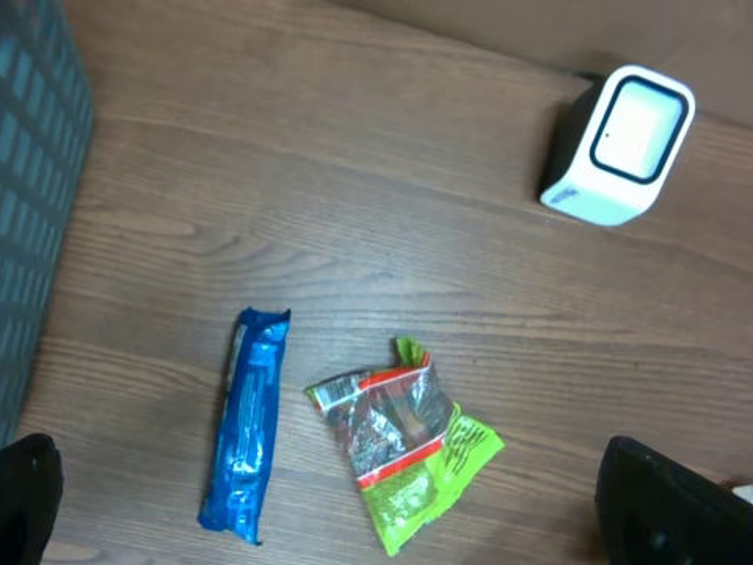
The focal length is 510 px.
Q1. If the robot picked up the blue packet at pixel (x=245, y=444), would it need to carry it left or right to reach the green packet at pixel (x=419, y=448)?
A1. Right

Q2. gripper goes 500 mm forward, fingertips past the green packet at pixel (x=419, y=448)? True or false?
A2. True

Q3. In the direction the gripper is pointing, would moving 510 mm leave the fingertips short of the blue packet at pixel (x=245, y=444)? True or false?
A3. False

